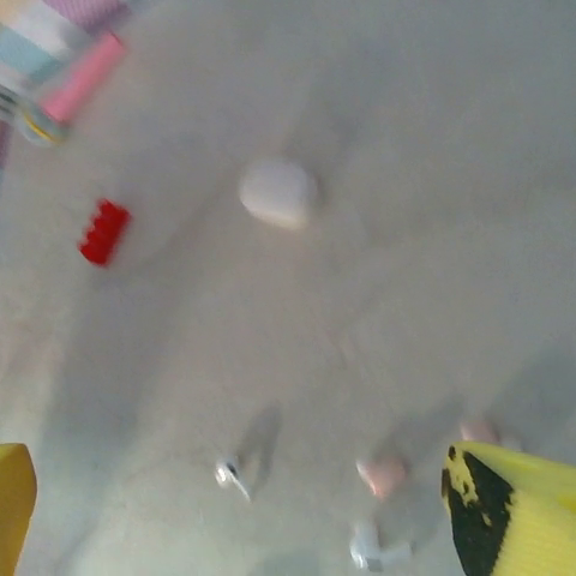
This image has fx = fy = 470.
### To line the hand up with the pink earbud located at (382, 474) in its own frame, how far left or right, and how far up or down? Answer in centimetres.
right: 8.3 cm, then down: 13.7 cm

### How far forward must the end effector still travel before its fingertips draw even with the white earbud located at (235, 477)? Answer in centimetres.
16.0 cm

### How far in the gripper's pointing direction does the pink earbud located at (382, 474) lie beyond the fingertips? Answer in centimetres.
12.3 cm

